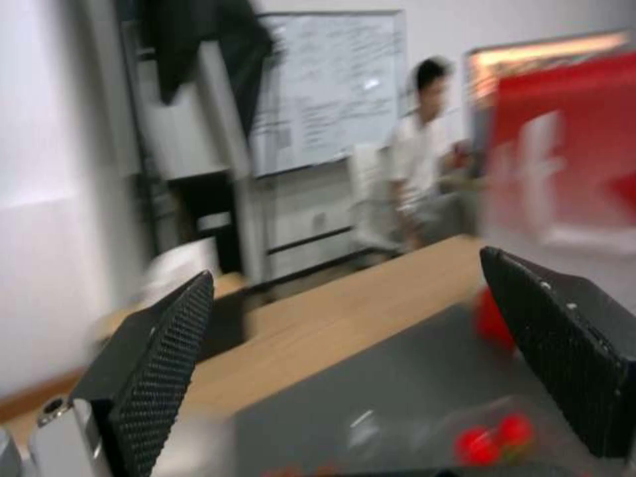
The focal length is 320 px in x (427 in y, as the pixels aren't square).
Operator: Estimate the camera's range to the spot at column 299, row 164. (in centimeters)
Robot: 263.5 cm
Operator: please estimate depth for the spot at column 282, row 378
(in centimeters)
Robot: 48.9 cm
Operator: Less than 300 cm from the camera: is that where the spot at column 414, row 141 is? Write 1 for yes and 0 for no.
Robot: 1
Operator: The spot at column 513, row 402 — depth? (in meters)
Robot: 0.393 m
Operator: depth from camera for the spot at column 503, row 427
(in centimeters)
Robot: 36.4 cm
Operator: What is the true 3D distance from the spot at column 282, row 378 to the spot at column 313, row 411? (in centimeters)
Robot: 8.2 cm
